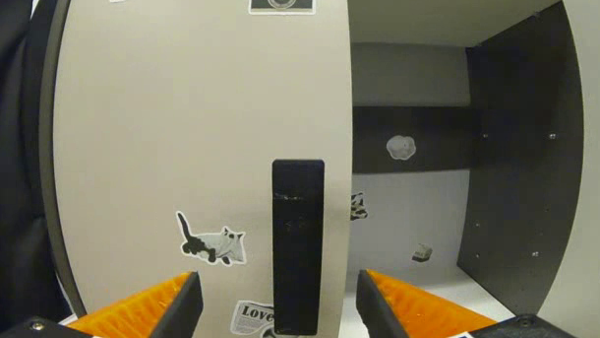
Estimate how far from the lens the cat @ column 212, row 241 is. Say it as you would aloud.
Twenty-four centimetres
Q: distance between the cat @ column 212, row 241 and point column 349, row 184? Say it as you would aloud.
Twelve centimetres
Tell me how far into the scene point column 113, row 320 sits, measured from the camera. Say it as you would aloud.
Nine centimetres
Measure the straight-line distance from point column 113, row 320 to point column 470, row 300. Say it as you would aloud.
Fifty-two centimetres
